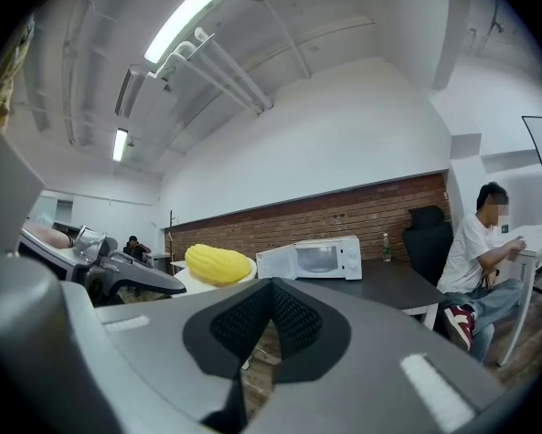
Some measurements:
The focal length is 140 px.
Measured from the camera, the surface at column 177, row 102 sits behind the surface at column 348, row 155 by 532mm.
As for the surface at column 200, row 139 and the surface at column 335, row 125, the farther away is the surface at column 200, row 139.
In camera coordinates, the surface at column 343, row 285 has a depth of 687mm.
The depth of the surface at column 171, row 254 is 2538mm.
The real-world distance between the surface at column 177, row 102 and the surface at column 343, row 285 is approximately 3130mm.
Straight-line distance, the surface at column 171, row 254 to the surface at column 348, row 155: 3451mm.
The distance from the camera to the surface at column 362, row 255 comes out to 1086mm.
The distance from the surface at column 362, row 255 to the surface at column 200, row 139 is 3335mm.
